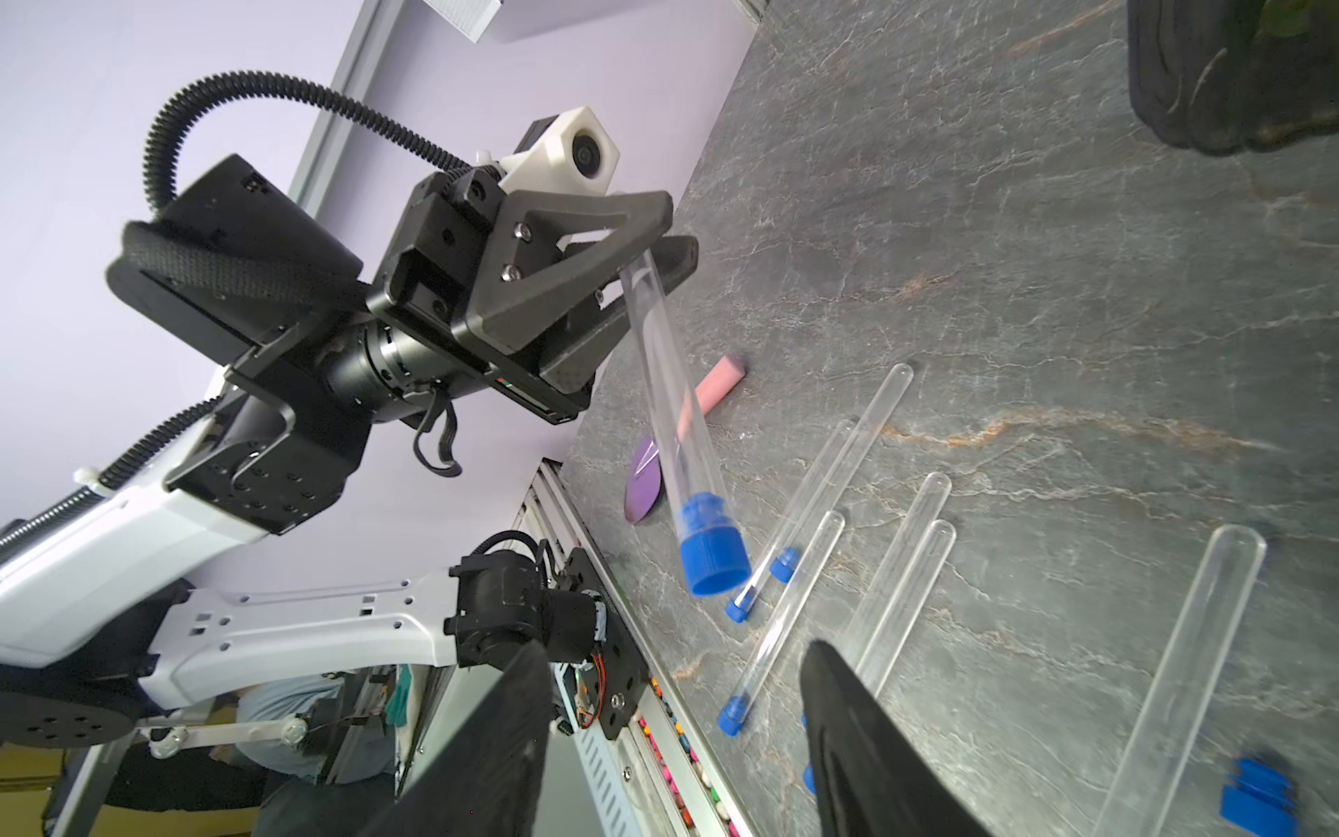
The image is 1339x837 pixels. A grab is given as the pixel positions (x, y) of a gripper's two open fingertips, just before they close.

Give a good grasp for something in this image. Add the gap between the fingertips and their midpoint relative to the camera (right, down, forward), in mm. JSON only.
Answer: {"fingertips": [[721, 702], [756, 727]], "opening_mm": 34, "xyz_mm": [45, 199, 326]}

